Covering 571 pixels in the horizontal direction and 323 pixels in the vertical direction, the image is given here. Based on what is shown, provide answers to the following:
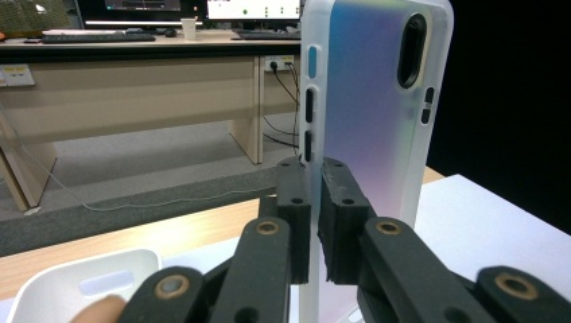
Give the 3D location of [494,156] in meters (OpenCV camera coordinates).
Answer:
(0.761, -0.019, 1.053)

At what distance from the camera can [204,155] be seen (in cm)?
200.3

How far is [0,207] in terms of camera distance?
4.651 feet

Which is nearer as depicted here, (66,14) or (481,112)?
(481,112)

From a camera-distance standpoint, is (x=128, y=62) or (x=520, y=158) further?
(x=128, y=62)

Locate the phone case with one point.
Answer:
(377, 101)

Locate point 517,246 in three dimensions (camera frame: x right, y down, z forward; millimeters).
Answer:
(334, 122, 417)

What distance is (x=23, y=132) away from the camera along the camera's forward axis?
1283 millimetres

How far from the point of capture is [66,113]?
4.328 ft

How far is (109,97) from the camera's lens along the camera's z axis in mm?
1366

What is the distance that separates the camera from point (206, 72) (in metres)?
1.52

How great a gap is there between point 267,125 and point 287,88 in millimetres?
730

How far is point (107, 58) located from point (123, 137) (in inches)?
57.35

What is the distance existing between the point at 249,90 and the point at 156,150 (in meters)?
0.84

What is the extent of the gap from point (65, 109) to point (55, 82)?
0.12 meters

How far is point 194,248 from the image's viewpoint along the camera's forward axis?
415 millimetres

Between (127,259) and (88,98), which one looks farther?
(88,98)

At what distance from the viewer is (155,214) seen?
4.735 ft
